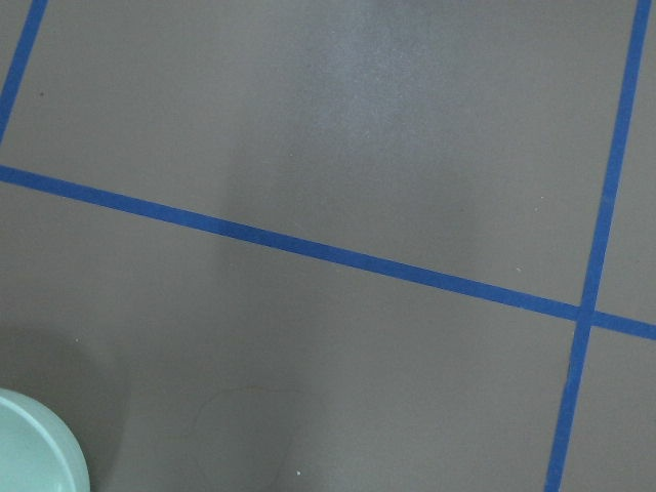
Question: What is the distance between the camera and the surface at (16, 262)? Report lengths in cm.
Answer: 30 cm

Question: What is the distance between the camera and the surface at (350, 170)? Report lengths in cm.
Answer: 31 cm

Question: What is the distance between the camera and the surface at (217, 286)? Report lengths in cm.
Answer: 30 cm

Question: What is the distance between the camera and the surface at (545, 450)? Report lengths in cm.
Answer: 30 cm

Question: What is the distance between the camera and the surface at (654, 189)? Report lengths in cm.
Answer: 32 cm

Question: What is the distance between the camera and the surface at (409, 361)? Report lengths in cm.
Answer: 30 cm

